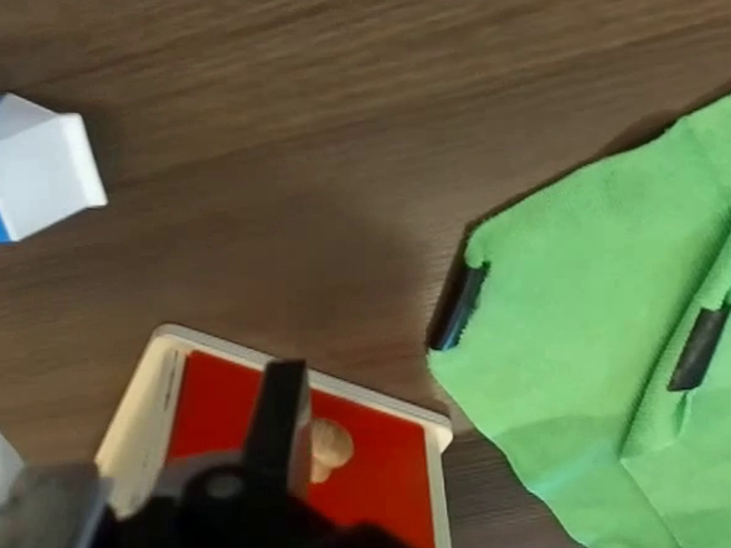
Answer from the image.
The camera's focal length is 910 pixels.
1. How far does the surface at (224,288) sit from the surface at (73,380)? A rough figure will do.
approx. 0.09 m
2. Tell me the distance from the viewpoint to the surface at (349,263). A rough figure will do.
approx. 0.39 m
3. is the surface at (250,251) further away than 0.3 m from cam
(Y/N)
Y
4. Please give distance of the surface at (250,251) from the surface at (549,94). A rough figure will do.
approx. 0.14 m
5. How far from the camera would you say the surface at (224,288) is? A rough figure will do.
approx. 0.40 m
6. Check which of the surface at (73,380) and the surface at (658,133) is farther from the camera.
the surface at (73,380)
